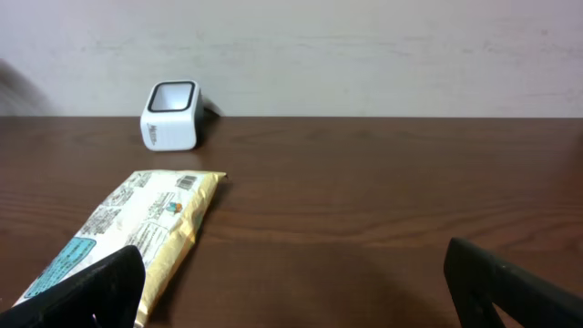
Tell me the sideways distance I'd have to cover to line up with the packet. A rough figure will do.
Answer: 15 centimetres left.
